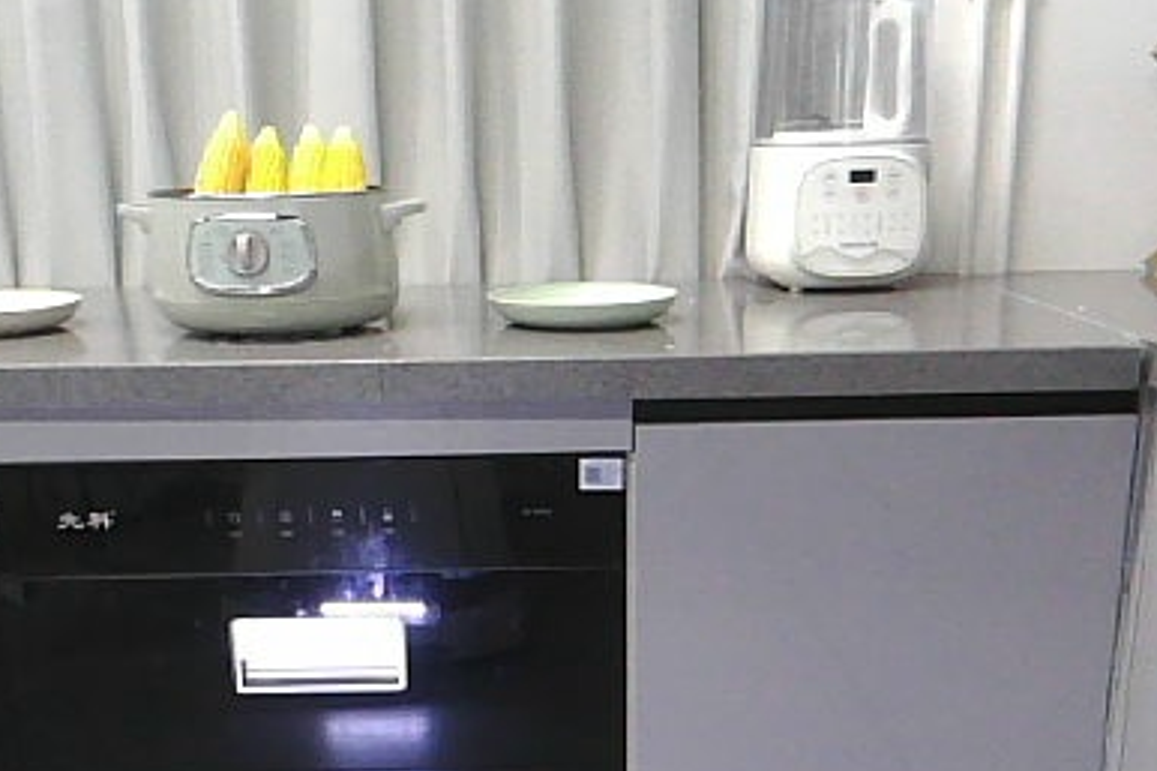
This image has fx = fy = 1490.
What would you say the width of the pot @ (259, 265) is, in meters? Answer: roughly 0.13 m
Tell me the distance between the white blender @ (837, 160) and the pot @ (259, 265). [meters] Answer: roughly 0.69 m
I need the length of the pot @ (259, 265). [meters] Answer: roughly 0.24 m
